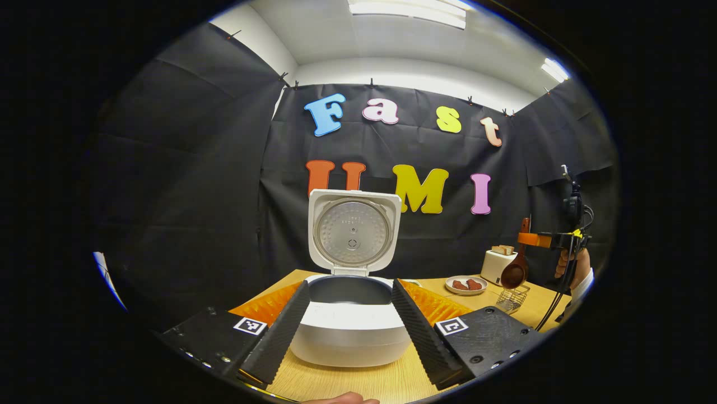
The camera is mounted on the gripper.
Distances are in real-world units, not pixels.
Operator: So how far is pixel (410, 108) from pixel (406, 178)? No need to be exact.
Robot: I'd say 0.52 m.
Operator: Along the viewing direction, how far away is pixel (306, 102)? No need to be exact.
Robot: 0.94 m or so.
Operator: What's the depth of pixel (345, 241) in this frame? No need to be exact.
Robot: Approximately 0.44 m.
